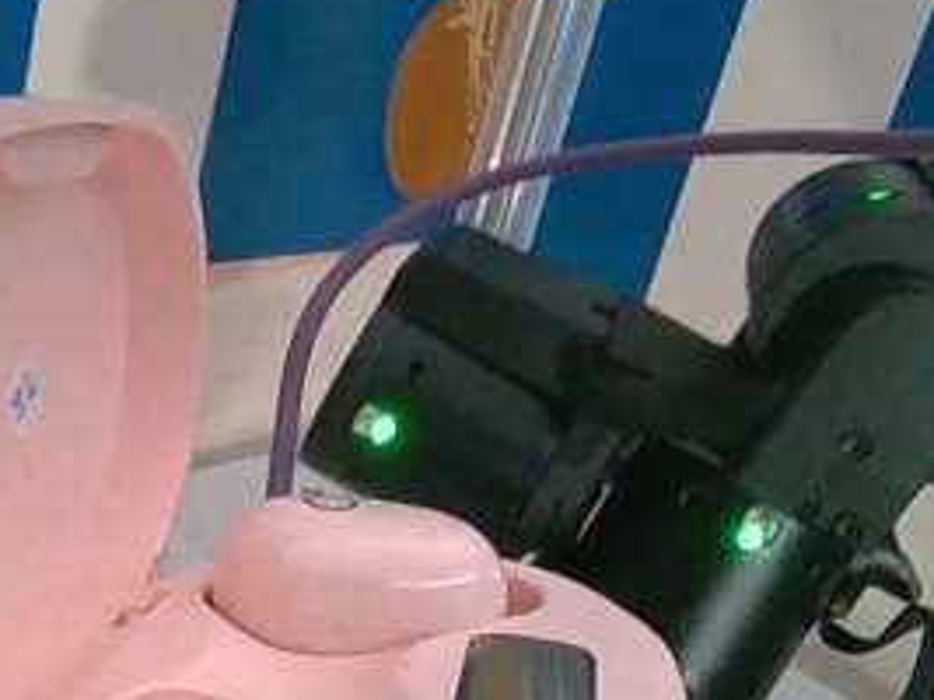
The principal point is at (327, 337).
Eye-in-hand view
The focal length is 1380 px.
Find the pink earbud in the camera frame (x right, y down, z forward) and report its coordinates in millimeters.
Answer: (0, 16, 92)
